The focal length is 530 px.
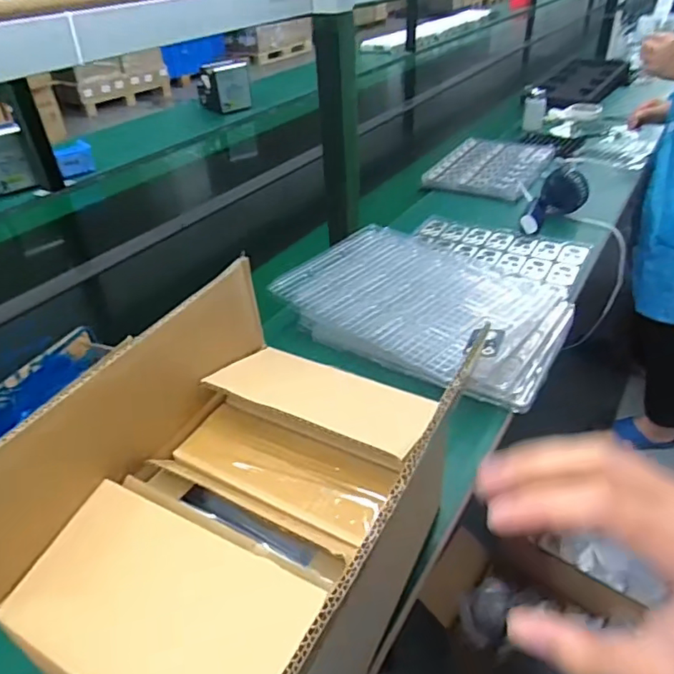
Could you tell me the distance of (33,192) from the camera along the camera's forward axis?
1.379 meters

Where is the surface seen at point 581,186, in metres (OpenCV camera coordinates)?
(0.471, -0.290, 1.025)

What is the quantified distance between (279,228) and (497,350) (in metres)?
1.548

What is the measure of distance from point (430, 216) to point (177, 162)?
2.666ft

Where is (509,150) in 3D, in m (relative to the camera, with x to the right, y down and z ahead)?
(0.442, -0.479, 1.366)

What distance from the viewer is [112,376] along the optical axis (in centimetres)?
38.0

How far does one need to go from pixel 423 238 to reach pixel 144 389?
71.9cm

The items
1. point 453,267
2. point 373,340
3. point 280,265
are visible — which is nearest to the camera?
point 373,340

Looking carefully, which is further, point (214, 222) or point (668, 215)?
point (214, 222)

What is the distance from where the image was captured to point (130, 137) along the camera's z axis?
2.079 meters

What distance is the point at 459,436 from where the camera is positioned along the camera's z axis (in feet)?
2.087

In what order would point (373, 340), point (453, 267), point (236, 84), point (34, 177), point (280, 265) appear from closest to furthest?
point (373, 340) < point (453, 267) < point (280, 265) < point (34, 177) < point (236, 84)

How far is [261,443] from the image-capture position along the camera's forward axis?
45.9cm

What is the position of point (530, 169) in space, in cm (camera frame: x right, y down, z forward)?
(45.3, -39.3, 124.6)

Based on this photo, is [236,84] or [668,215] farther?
[236,84]

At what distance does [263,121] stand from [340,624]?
73.81 inches

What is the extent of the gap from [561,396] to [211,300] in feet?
4.950

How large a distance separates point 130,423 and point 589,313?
3.227 ft

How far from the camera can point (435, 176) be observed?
1.220 metres

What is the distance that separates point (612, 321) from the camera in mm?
1561

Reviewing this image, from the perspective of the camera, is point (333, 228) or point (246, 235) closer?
point (333, 228)

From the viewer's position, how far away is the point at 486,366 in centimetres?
61.0

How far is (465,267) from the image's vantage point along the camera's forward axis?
811 mm
